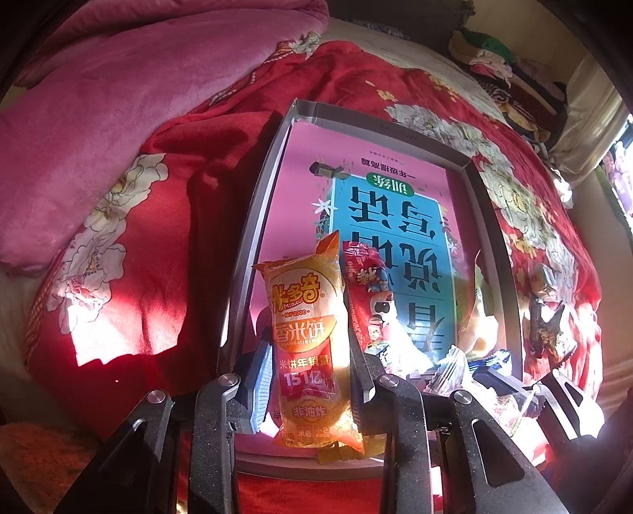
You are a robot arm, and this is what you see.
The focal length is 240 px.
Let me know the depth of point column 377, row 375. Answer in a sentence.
The distance between the lens and point column 377, row 375 is 8.3 centimeters.
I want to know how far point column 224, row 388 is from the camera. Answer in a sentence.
Along the camera's viewing axis, point column 224, row 388 is 7.3 centimeters out.
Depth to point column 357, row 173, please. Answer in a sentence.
The scene depth at point column 357, row 173 is 21.2 centimeters.
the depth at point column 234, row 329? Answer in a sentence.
By my estimate, point column 234, row 329 is 12.1 centimeters from the camera.
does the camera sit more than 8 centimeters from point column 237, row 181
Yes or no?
Yes.
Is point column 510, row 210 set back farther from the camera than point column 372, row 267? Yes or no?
Yes.
